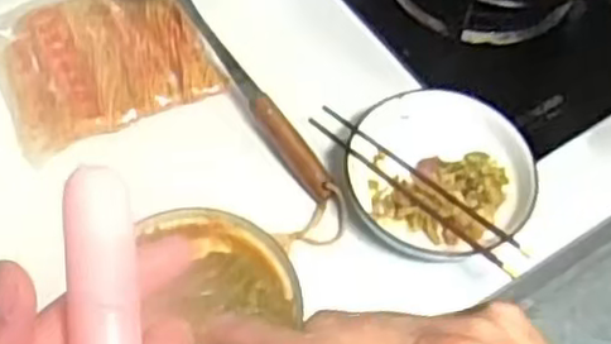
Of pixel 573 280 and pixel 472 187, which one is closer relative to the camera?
pixel 472 187

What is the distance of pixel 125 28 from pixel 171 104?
11.3 cm

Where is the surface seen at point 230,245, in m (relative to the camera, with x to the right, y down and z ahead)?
(-0.075, 0.073, 0.840)

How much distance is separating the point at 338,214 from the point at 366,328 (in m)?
0.589

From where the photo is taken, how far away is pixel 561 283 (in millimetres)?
1686

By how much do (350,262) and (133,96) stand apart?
291mm

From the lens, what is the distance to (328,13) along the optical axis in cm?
104.9

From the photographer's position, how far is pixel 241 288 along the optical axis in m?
0.803

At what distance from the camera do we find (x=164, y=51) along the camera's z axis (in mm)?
950

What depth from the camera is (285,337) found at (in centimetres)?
29.4

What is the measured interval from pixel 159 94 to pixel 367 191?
0.809 ft

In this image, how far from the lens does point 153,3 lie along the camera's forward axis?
0.986 metres

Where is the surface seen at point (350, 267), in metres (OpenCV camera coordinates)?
(0.044, 0.098, 0.883)

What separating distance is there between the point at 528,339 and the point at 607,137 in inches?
29.86

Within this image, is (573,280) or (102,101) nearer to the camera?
(102,101)

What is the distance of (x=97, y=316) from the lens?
0.294m

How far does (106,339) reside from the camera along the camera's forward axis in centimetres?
29.2

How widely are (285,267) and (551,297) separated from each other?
98.2 cm

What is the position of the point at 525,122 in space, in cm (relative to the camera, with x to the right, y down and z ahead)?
(24.3, -5.5, 100.1)

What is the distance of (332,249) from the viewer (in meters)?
0.882
